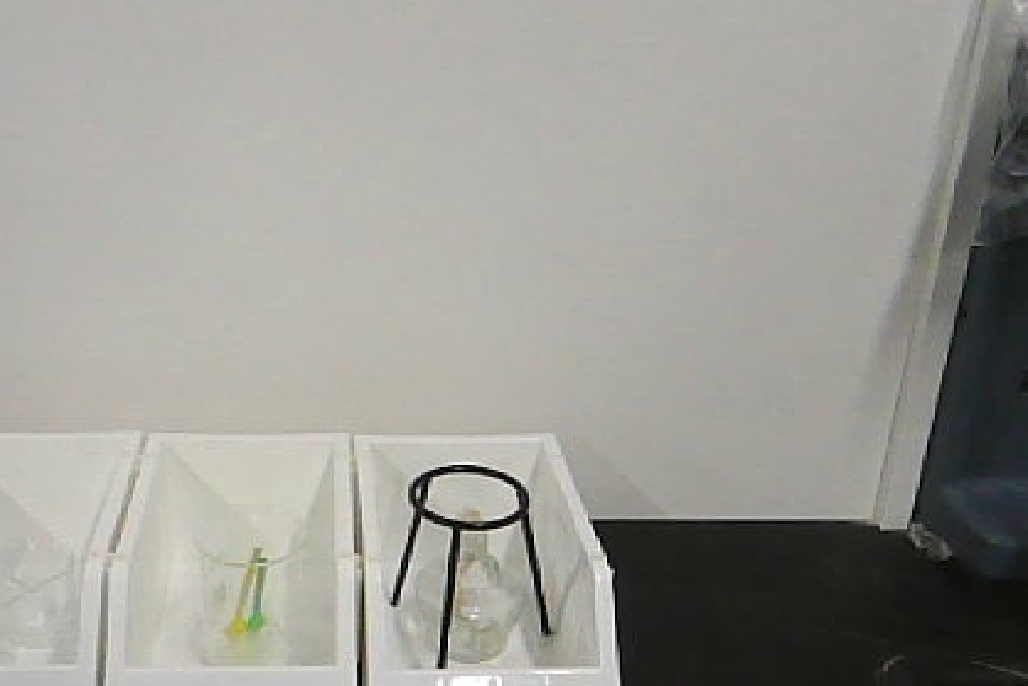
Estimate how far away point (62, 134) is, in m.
0.888
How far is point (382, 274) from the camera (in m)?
0.938
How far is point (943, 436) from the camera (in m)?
0.962
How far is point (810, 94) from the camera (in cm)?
88.8
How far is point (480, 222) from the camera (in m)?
0.918
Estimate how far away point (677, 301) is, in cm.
94.3
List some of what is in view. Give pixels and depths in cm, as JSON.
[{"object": "clear beaker in bin", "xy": [244, 611], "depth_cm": 86.1}, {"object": "grey pegboard drying rack", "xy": [1026, 475], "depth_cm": 97.7}, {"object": "yellow green stirring sticks", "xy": [249, 615], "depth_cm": 85.6}, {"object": "clear glass flask", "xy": [480, 583], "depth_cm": 85.1}, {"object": "clear glass dishes", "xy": [15, 613], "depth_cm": 86.3}, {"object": "black wire tripod stand", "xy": [419, 507], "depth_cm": 93.3}]
